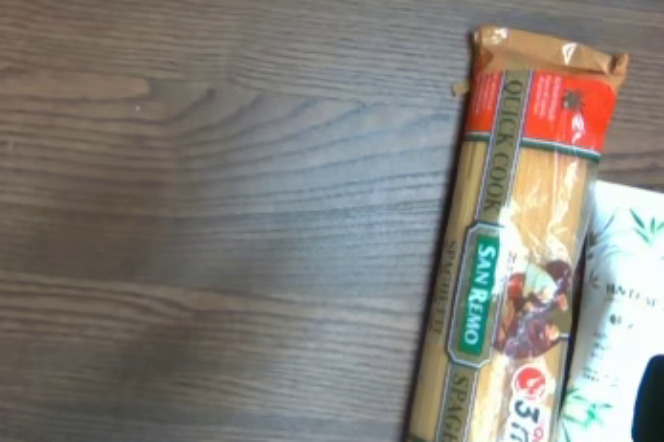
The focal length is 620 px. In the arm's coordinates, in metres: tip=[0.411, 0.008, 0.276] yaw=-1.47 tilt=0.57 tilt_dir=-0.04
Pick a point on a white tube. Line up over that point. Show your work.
White tube: pixel (655, 232)
Going straight down, the gripper lands at: (255, 274)
Error right in the image ≈ 0.231 m
Error up in the image ≈ 0.028 m
Image right, in the arm's axes = (cos(yaw), sin(yaw)) = (cos(-1.47), sin(-1.47)) = (0.101, -0.995)
Image up, in the arm's axes = (-sin(yaw), cos(yaw)) = (0.995, 0.101)
Move = error right · image right + error up · image up = 0.231 · (0.101, -0.995) + 0.028 · (0.995, 0.101) = (0.051, -0.227) m
New position = tip + move = (0.411, 0.008) + (0.051, -0.227) = (0.462, -0.219) m
Distance to move = √(0.051² + (-0.227)²) = 0.233 m
Lined up already (within 0.02 m)? 0.233 ≥ 0.02, so no
